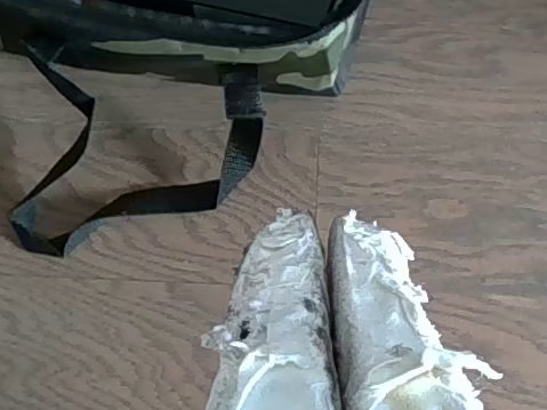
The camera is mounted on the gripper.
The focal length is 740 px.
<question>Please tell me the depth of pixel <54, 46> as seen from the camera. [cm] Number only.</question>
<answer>52.4</answer>
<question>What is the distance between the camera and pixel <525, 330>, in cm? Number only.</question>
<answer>61.0</answer>
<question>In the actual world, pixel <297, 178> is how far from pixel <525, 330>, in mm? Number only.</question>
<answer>231</answer>
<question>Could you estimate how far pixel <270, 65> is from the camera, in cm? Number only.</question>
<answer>51.5</answer>
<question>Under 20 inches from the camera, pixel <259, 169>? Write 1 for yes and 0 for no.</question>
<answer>0</answer>
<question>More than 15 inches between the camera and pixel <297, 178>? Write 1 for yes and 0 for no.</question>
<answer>1</answer>
